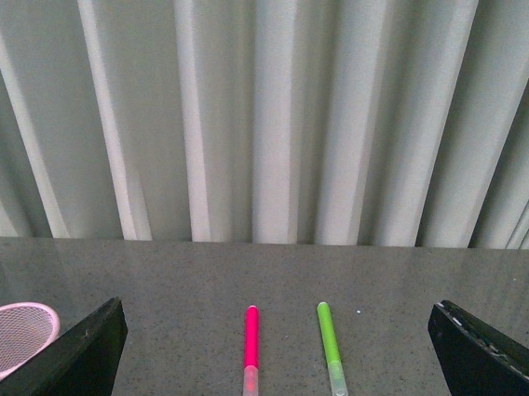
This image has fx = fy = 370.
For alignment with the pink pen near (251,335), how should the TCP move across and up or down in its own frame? right 0.2 in, then down 10.3 in
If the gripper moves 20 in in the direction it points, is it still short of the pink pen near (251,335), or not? no
